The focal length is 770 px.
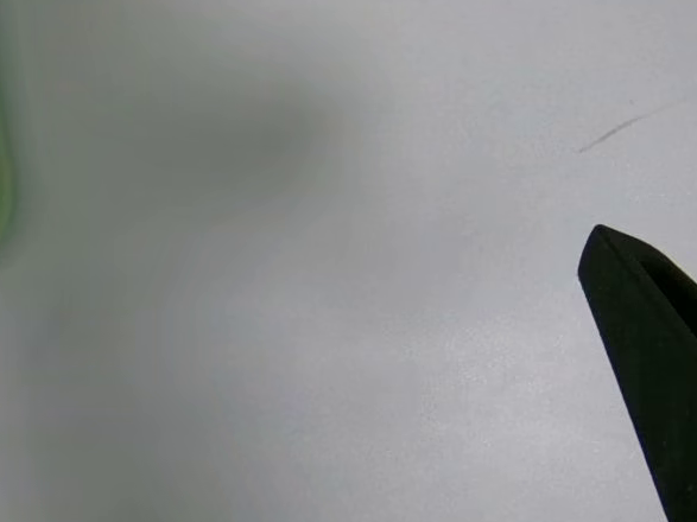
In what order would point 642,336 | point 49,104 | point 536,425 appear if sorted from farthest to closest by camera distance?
point 536,425
point 49,104
point 642,336

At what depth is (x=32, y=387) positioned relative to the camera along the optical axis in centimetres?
26.9

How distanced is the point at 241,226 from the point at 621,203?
0.410ft

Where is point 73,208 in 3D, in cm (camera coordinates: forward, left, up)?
(26.1, 9.7, 1.9)

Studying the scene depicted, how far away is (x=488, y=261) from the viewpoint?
0.27m

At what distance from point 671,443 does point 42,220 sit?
0.22m

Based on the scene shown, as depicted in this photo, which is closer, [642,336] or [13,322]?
[642,336]

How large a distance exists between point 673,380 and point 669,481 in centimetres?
1.2

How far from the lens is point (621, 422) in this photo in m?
0.28

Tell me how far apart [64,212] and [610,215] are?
184 mm

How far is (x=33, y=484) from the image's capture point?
274mm

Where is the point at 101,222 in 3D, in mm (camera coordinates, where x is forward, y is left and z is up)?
(262, 87, 14)

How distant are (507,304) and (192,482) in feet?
0.42

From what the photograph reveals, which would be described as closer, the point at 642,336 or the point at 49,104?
the point at 642,336

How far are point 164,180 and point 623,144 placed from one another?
15.1 cm

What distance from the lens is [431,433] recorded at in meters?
0.28

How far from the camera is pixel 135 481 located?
27.6cm

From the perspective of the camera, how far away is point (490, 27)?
0.26 metres

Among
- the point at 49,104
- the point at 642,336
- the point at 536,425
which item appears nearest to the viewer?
the point at 642,336

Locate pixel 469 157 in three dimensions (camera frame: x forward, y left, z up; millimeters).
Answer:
(266, -38, 34)

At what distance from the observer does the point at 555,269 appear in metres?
0.27

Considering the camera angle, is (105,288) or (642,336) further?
(105,288)

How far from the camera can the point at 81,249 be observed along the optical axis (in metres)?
0.26
